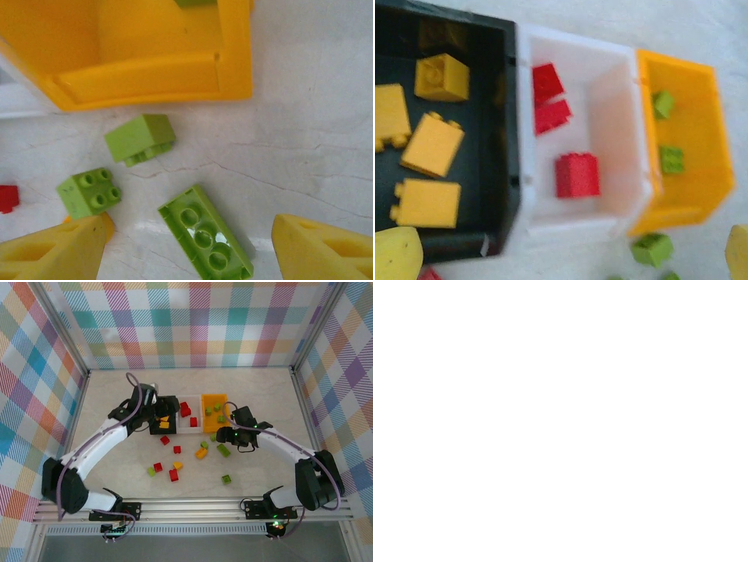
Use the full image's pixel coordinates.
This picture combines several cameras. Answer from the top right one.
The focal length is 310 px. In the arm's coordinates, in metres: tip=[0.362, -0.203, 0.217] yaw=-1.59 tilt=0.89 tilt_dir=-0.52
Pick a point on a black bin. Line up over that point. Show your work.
Black bin: pixel (509, 173)
Going straight down, the gripper lands at: (461, 229)
Offset right in the image ≈ 0.019 m
Offset up in the image ≈ 0.037 m
Image right, in the arm's axes = (cos(yaw), sin(yaw)) = (cos(-1.59), sin(-1.59)) = (-0.019, -1.000)
Image up, in the arm's axes = (-sin(yaw), cos(yaw)) = (1.000, -0.019)
Move = offset right · image right + offset up · image up = 0.019 · (-0.019, -1.000) + 0.037 · (1.000, -0.019) = (0.037, -0.020) m
Goal = tip + move = (0.362, -0.203) + (0.037, -0.020) = (0.399, -0.223) m
Distance to move = √(0.037² + (-0.020)²) = 0.042 m
Lined up before the move (within 0.02 m)? 0.042 ≥ 0.02, so no
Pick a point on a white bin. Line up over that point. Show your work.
White bin: pixel (583, 223)
Going straight down, the gripper lands at: (461, 229)
Offset right in the image ≈ 0.100 m
Offset up in the image ≈ 0.004 m
Image right, in the arm's axes = (cos(yaw), sin(yaw)) = (cos(-1.59), sin(-1.59)) = (-0.019, -1.000)
Image up, in the arm's axes = (-sin(yaw), cos(yaw)) = (1.000, -0.019)
Move = offset right · image right + offset up · image up = 0.100 · (-0.019, -1.000) + 0.004 · (1.000, -0.019) = (0.002, -0.100) m
Goal = tip + move = (0.362, -0.203) + (0.002, -0.100) = (0.364, -0.303) m
Distance to move = √(0.002² + (-0.100)²) = 0.100 m
Lined up before the move (within 0.02 m)? 0.100 ≥ 0.02, so no
